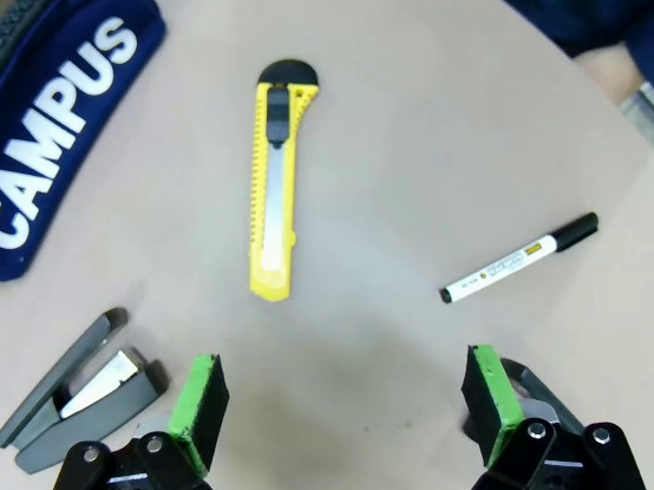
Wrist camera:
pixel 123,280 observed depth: 23.3 centimeters
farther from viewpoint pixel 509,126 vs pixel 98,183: pixel 509,126
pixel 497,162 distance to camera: 27.4 centimeters
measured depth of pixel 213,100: 25.2 centimeters
